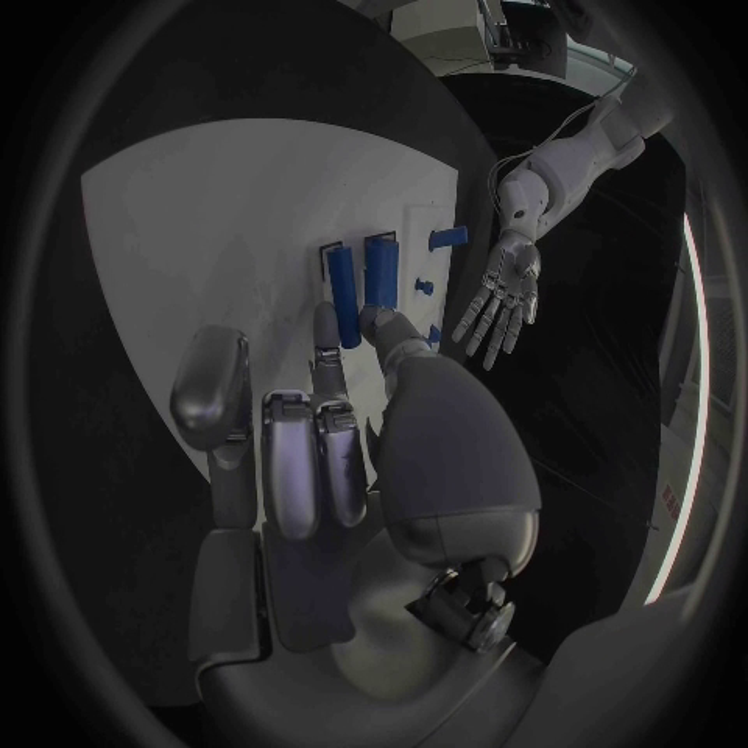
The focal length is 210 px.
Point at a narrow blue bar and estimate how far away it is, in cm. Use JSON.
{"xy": [379, 270], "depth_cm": 15.2}
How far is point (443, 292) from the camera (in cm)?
33.2
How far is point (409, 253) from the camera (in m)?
0.214
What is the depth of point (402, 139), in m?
0.157
